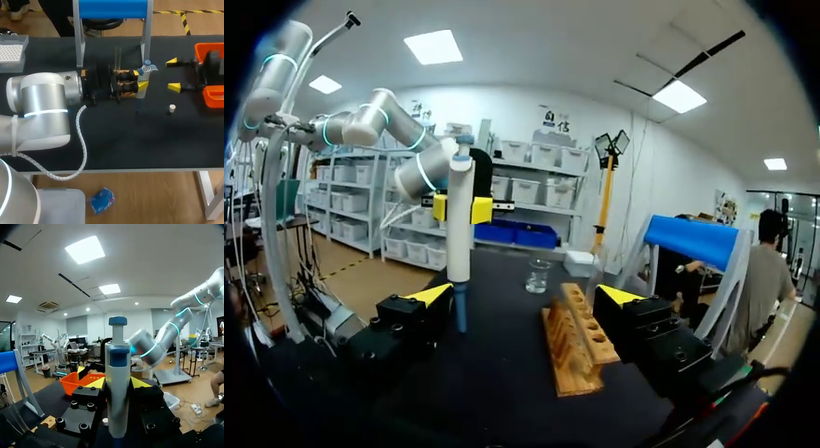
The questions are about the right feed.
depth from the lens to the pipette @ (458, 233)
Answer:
Approx. 0.17 m.
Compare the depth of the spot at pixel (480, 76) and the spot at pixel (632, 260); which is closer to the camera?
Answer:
The spot at pixel (632, 260).
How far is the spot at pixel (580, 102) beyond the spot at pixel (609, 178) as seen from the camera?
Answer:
Approx. 0.50 m.
